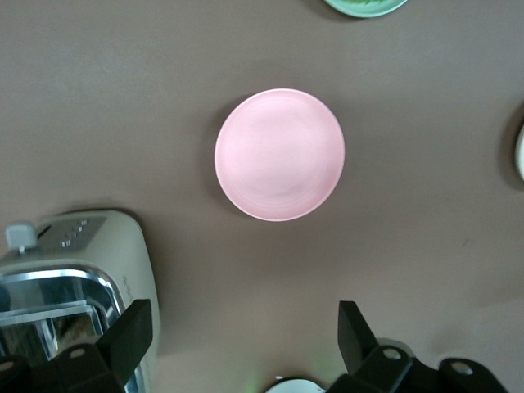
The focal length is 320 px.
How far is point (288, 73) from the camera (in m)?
0.463
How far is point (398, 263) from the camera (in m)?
0.613
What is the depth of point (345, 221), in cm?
56.0
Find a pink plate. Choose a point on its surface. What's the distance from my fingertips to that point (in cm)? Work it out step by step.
Where the fingertips would meet: pixel (244, 320), depth ≈ 16.4 cm
Pink plate: pixel (279, 149), depth ≈ 49.0 cm
Ahead = object depth - fingertip depth = 49.0 - 16.4 = 32.6 cm
Right of the fingertips ≈ 3.3 cm
Down from the fingertips ≈ -14.0 cm
Total distance = sqrt(ahead^2 + right^2 + down^2) = sqrt(32.6^2 + 3.3^2 + (-14.0)^2) = 35.6 cm
